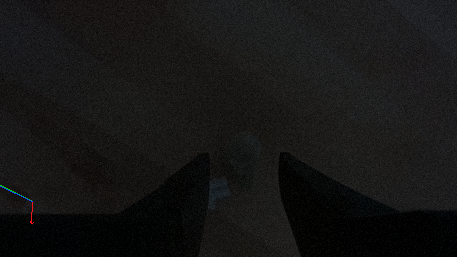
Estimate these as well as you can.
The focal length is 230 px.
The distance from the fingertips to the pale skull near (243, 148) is 0.03 m.
